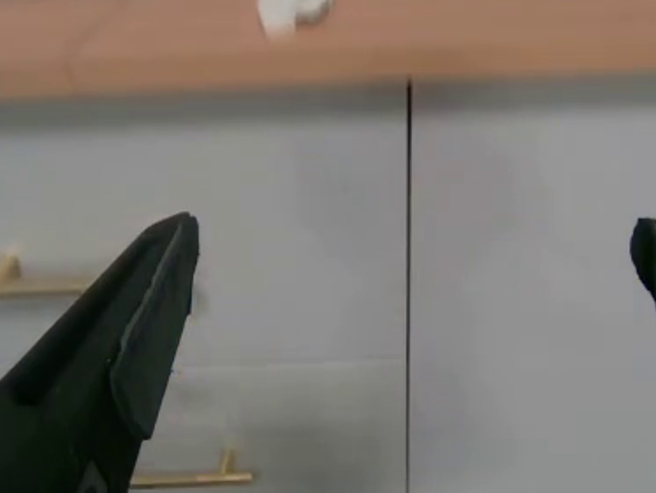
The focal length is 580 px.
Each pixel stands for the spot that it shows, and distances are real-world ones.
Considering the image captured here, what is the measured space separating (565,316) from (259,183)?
10.47 inches

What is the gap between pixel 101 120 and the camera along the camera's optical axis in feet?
1.023

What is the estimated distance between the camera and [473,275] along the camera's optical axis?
40.8cm

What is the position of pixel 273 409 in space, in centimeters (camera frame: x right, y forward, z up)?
(-4.8, 52.0, -14.6)

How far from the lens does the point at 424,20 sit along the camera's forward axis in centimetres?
27.8

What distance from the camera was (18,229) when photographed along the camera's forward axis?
0.363 m

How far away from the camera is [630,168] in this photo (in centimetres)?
34.1

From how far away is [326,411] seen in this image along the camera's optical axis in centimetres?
52.5

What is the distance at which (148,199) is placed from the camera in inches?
13.84

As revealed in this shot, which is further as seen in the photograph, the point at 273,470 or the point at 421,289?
the point at 273,470

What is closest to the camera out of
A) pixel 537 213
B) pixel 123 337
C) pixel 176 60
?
pixel 123 337

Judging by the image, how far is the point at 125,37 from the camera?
280 millimetres

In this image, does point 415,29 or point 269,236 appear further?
point 269,236

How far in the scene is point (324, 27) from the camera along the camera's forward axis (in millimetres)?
279

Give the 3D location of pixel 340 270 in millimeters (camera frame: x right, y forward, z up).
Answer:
(9, 399, -17)

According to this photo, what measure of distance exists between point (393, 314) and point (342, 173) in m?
0.139

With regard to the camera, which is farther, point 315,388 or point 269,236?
point 315,388

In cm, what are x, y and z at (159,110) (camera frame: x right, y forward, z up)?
(-8.8, 30.8, 7.1)

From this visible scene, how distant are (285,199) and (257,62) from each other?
0.100 metres

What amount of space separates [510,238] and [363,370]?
0.177 meters

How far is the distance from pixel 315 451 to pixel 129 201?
0.337 meters

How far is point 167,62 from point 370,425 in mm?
391

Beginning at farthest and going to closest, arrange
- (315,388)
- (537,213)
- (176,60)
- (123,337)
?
(315,388)
(537,213)
(176,60)
(123,337)
